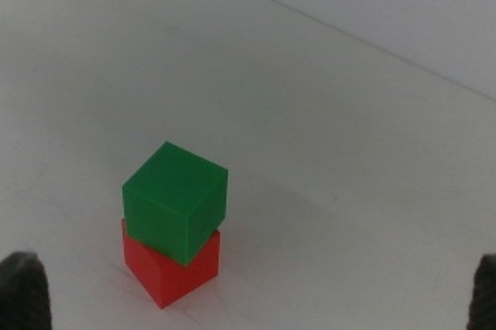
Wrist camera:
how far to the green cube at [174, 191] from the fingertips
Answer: Around 33.2 cm to the green cube at [174, 191].
